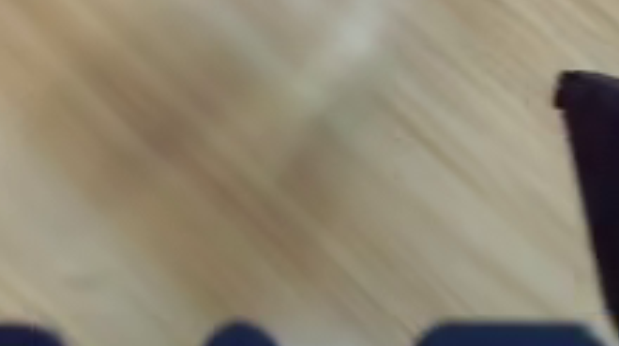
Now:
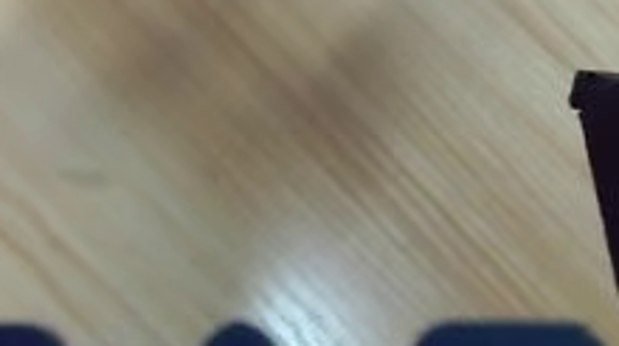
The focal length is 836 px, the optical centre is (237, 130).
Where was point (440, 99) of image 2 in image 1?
[360, 206]
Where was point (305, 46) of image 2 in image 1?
[250, 168]
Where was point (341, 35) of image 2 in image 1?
[278, 158]
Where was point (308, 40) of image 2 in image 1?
[252, 163]
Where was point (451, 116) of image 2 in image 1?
[370, 219]
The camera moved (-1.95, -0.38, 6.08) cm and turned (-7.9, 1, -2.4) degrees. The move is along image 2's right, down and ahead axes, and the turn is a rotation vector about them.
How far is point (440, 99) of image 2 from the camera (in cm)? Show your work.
Match in image 1: (360, 206)
Lens distortion: small
Corrected for the turn = (360, 206) rotated by (7.9, -1, 2.4) degrees = (344, 95)
Disparity in x = 344 - 440 = -96 px
Pixels from centre = 344 - 237 = 107 px
Depth = (focal length × move right - pixels from centre × move ahead) / disparity = (836 × (-1.95) - 107 × 6.08) / (-96) = (-1630.2 - 650.56) / (-96) = -2280.76 / (-96) = 23.8 cm
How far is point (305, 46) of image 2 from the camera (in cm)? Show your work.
Match in image 1: (250, 168)
Lens distortion: small
Corrected for the turn = (250, 168) rotated by (7.9, -1, 2.4) degrees = (236, 53)
Disparity in x = 236 - 305 = -69 px
Pixels from centre = 236 - 237 = -1 px
Depth = (focal length × move right - pixels from centre × move ahead) / disparity = (836 × (-1.95) - (-1) × 6.08) / (-69) = (-1630.2 - (-6.08)) / (-69) = -1624.12 / (-69) = 23.5 cm
